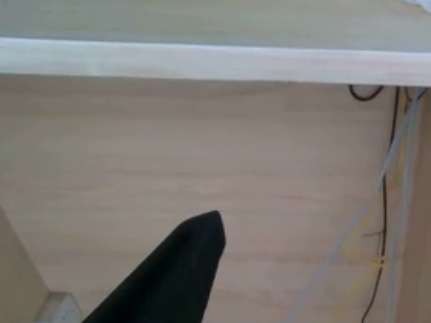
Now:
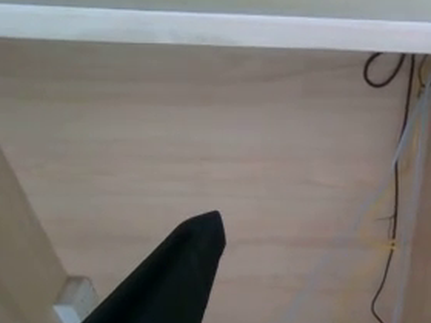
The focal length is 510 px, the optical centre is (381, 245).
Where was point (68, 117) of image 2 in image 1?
[44, 132]
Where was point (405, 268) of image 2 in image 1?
[396, 284]
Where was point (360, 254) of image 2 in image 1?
[350, 270]
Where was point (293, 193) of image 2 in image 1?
[279, 208]
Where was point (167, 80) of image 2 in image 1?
[145, 94]
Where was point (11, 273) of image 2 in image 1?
out of view
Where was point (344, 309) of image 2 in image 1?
out of view
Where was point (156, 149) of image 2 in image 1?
[136, 165]
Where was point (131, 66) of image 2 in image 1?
[108, 80]
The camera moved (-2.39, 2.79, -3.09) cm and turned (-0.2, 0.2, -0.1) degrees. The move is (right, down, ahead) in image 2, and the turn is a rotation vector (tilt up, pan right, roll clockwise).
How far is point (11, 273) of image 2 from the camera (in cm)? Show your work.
In image 1: out of view, so can't triangulate
Estimated depth ~ 92.6 cm
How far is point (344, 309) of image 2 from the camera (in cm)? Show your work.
In image 1: out of view, so can't triangulate
Estimated depth ~ 121.8 cm
